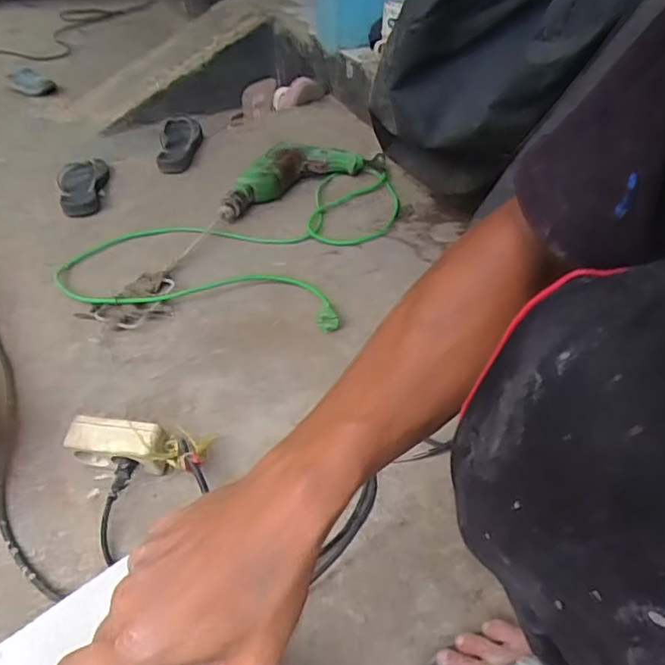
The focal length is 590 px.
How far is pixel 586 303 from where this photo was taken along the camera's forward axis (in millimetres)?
182

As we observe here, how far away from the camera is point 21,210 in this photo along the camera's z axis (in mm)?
1119

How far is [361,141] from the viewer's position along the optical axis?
1265 millimetres

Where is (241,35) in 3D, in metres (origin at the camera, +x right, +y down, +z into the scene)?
(-0.244, -0.797, 1.593)

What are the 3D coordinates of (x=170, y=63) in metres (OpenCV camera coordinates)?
(-0.419, -0.698, 1.541)

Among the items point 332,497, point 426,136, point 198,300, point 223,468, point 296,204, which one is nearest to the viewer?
point 332,497

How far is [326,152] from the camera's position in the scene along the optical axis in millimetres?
1113

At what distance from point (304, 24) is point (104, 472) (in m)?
1.32

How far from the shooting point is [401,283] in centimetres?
90.8

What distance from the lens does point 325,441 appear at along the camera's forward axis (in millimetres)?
310

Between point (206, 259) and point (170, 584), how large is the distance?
0.73 meters

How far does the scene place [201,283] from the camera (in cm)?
90.5

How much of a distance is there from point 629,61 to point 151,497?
1.913 feet

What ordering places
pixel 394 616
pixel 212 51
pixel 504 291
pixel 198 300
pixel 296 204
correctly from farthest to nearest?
1. pixel 212 51
2. pixel 296 204
3. pixel 198 300
4. pixel 394 616
5. pixel 504 291

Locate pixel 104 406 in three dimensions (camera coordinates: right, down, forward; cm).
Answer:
(-28.4, 9.2, 74.0)

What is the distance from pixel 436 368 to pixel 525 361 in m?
0.15

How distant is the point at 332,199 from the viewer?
107.9 centimetres

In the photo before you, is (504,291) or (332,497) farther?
(504,291)

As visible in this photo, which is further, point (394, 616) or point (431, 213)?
point (431, 213)

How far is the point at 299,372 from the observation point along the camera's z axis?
0.77m

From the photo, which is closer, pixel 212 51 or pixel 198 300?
pixel 198 300

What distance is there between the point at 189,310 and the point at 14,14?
1787 millimetres

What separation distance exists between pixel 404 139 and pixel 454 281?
20.43 inches
